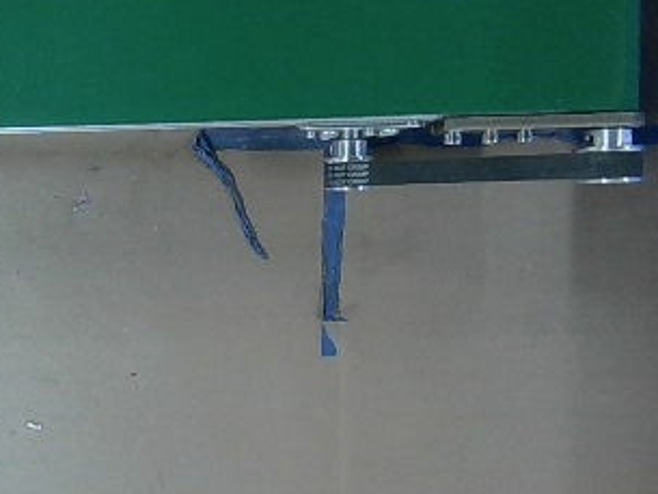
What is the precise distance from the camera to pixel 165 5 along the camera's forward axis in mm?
387

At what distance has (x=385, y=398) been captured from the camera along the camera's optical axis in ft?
1.560

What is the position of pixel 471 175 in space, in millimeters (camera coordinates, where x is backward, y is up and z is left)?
(-413, 28, -56)

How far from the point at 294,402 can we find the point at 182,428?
0.054 meters

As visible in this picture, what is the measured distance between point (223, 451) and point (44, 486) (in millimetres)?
87

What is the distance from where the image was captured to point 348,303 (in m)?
0.471

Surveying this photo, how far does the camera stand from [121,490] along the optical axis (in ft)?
1.522

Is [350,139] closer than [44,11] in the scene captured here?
No

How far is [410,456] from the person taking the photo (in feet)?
1.570

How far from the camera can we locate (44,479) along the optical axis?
1.507 feet

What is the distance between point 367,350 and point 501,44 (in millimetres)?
153

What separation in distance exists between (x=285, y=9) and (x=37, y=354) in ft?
0.642

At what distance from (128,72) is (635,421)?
0.287 metres

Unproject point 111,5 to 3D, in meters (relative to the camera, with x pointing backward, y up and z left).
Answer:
(-0.384, 0.094, 0.084)

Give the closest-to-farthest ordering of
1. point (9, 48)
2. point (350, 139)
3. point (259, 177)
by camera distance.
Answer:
1. point (9, 48)
2. point (350, 139)
3. point (259, 177)

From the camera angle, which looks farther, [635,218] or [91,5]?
[635,218]

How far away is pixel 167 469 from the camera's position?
46.6 cm

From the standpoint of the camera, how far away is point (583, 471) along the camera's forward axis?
488 mm

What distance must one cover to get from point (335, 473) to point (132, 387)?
4.12 inches

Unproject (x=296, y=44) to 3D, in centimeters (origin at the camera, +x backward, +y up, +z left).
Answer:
(-39.3, 7.9, 1.3)

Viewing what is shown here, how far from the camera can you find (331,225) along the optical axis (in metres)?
0.468

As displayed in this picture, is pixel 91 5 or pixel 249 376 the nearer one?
pixel 91 5

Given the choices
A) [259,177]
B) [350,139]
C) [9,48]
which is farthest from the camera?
[259,177]
